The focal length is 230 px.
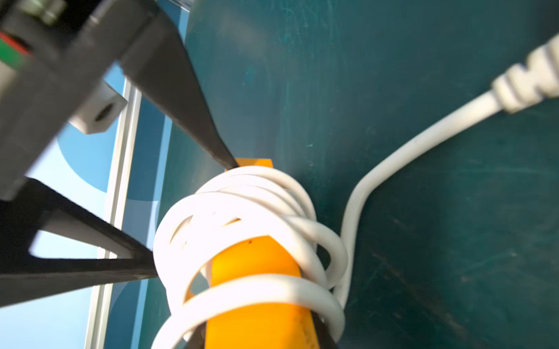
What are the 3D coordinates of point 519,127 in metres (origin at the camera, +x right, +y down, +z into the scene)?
(0.078, -0.014, 0.083)

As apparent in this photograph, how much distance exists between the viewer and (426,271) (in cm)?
9.6

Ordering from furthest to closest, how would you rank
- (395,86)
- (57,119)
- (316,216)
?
1. (316,216)
2. (395,86)
3. (57,119)

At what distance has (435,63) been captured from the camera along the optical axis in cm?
10.5

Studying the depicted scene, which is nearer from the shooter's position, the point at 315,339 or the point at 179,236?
the point at 315,339

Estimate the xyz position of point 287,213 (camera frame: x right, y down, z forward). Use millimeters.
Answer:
(3, 15, 93)

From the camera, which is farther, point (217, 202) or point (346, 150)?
point (346, 150)

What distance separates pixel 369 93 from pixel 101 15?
11.5 cm

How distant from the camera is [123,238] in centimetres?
11.7

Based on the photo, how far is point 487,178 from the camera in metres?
0.087

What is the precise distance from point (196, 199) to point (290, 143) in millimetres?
89

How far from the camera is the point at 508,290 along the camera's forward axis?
79 millimetres

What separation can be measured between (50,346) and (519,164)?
2.068 feet

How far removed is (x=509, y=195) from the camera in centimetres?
8.3

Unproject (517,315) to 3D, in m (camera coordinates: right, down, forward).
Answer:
(0.073, 0.041, 0.077)

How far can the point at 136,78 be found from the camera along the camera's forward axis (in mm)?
70

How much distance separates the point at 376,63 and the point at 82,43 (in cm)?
12.4

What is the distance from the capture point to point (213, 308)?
0.066 meters

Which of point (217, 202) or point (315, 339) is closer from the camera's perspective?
point (315, 339)

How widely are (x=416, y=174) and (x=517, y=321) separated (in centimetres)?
5.3

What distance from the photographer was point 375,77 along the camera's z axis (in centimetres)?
12.4

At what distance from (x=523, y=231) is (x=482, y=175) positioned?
1.9 centimetres

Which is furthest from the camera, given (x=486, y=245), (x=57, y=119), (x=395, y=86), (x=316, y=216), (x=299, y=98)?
(x=299, y=98)
